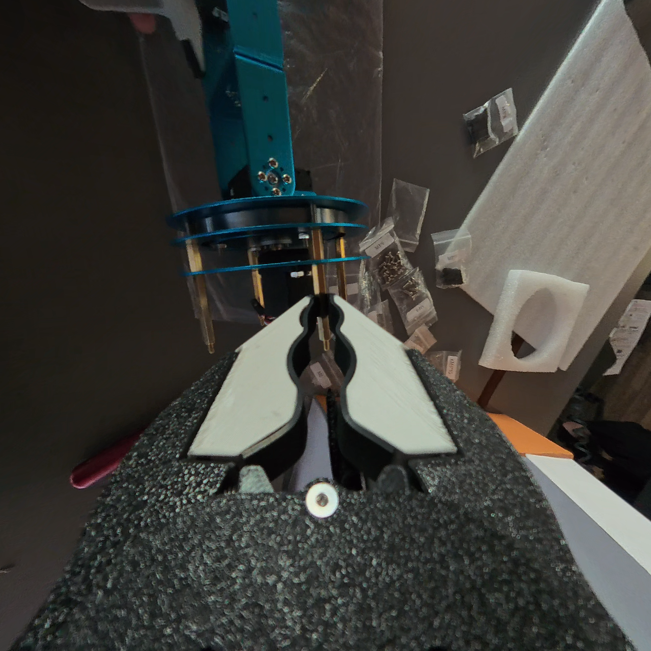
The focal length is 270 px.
In this photo, of the foam sheet at (x=563, y=176) and the dark table at (x=70, y=211), the more distant one is the foam sheet.
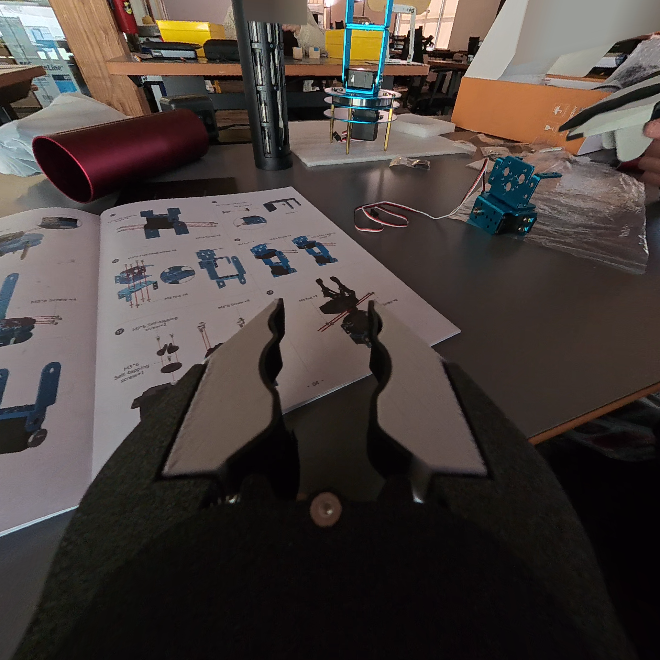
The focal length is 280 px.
In this photo, of the orange box at (x=518, y=107) and the maroon tube at (x=118, y=150), the more distant one is the orange box.
